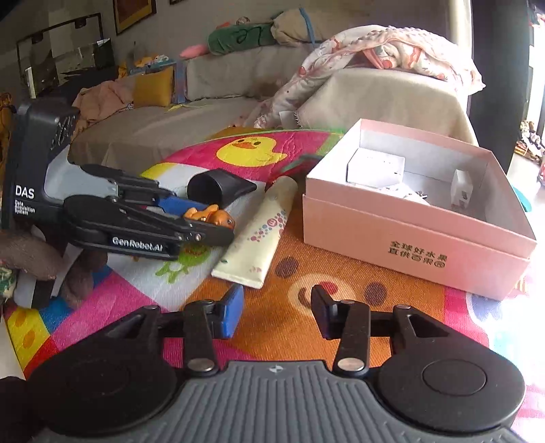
* **measured depth of the point at column 357, row 210:** 181mm
* **which farther the point at column 92, row 86 or the point at column 369, row 117:** the point at column 92, row 86
* **depth separation the point at column 167, row 229 to the point at column 289, row 192:** 97mm
* **the point at column 473, row 229 distance from viewpoint:** 137mm
* **spatial distance the point at column 369, row 117 to the point at column 167, row 229:** 419mm
